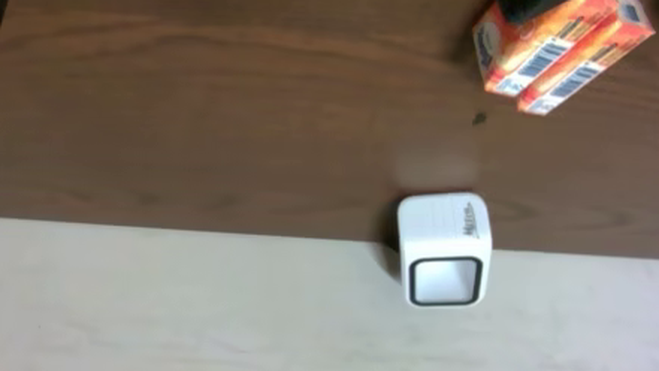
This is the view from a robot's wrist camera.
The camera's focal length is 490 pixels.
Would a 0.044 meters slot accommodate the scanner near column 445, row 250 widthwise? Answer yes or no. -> No
